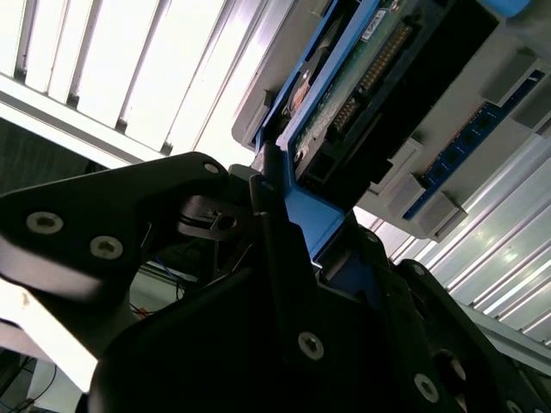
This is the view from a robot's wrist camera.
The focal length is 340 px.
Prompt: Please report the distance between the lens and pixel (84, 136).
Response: Roughly 27.7 centimeters from the viewpoint.

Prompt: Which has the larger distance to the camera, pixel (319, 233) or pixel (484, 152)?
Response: pixel (484, 152)

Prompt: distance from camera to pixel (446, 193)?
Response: Roughly 28.9 centimeters.

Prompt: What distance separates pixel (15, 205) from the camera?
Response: It's 6.6 centimeters away.

